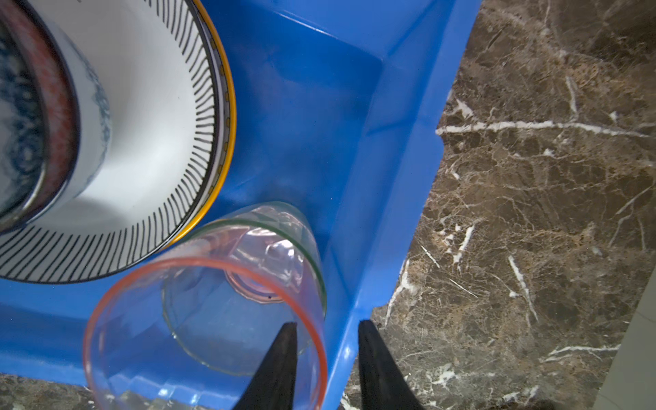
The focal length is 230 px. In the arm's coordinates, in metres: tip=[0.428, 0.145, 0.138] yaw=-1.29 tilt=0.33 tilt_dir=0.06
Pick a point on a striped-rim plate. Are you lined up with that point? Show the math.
Striped-rim plate: at (160, 124)
Going straight down, the gripper lands at: (325, 334)
Error right in the image ≈ -0.104 m
Error up in the image ≈ 0.090 m
Image right, in the arm's axes = (cos(yaw), sin(yaw)) = (cos(-1.29), sin(-1.29)) = (0.277, -0.961)
Image up, in the arm's axes = (-sin(yaw), cos(yaw)) = (0.961, 0.277)
Move = error right · image right + error up · image up = -0.104 · (0.277, -0.961) + 0.090 · (0.961, 0.277) = (0.058, 0.125) m
New position = tip + move = (0.428, 0.145) + (0.058, 0.125) = (0.486, 0.270) m
Length of the move = √(0.058² + 0.125²) = 0.138 m
Lined up (within 0.02 m)? 0.138 ≥ 0.02, so no
